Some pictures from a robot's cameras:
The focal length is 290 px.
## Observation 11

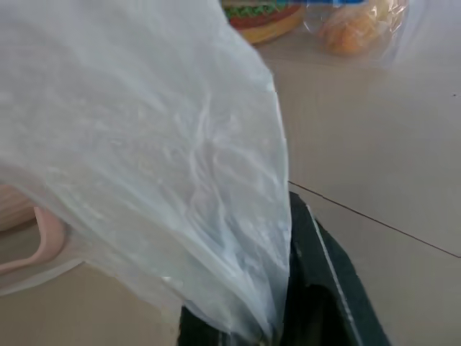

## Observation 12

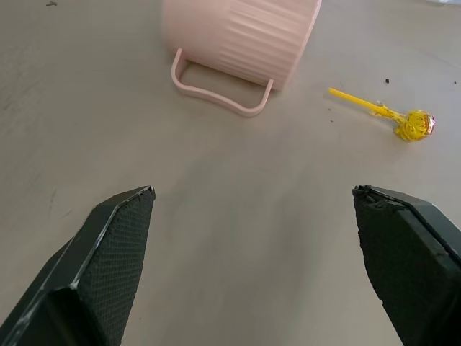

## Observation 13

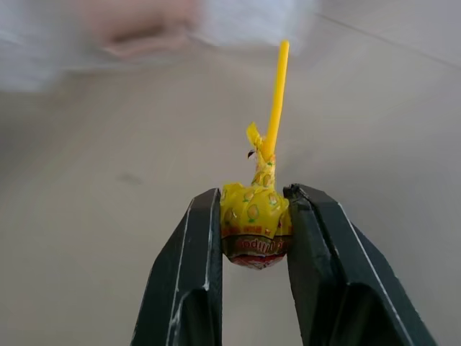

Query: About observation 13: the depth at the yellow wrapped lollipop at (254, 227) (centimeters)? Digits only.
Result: 7.9
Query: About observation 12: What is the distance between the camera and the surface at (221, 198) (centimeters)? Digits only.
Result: 16.7
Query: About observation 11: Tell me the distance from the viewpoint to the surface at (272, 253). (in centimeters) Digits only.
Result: 6.4
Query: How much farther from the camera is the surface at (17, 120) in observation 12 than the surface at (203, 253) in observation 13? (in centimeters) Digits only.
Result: 11.3
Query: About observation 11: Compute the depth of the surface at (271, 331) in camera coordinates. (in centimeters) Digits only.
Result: 6.1
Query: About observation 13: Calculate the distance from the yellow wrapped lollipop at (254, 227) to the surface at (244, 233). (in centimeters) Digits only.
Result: 0.3
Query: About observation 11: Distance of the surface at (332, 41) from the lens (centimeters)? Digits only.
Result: 23.5
